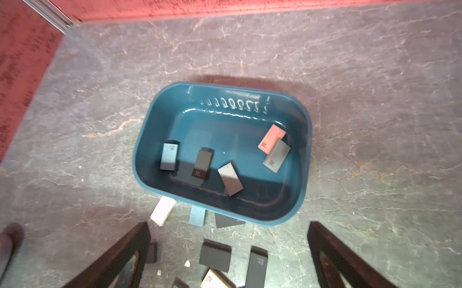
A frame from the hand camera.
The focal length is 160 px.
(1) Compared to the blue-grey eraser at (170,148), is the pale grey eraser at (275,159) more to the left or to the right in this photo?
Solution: right
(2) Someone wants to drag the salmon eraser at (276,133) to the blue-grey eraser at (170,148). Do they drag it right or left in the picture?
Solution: left
